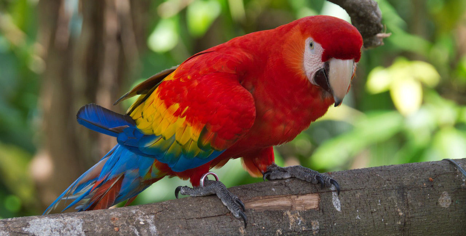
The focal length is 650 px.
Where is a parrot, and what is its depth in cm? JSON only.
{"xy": [221, 113], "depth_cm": 74.9}
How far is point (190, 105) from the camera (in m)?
0.78
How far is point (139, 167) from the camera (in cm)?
82.3
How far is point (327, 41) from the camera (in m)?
0.72
